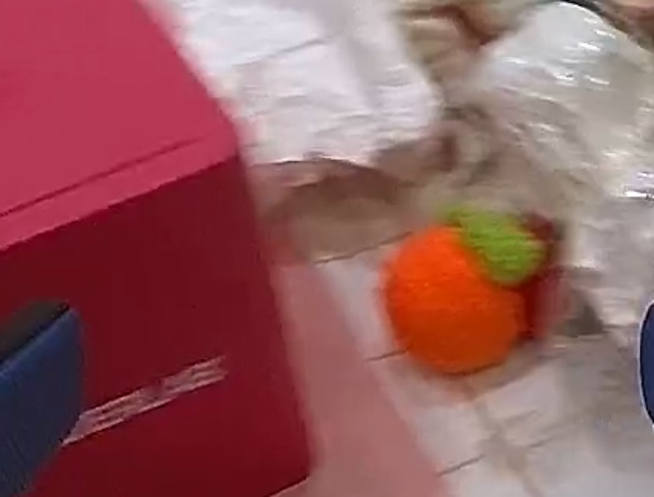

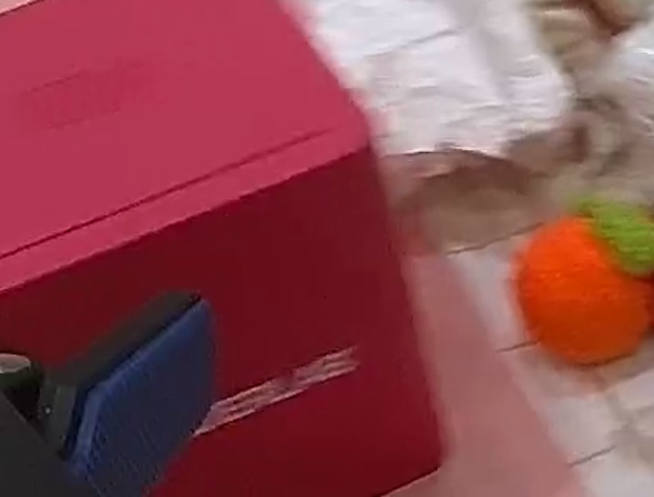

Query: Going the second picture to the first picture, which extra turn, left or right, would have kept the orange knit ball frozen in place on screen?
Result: Left
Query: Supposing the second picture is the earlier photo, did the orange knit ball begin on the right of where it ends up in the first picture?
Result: Yes
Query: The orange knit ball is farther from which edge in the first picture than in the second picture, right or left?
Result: Right
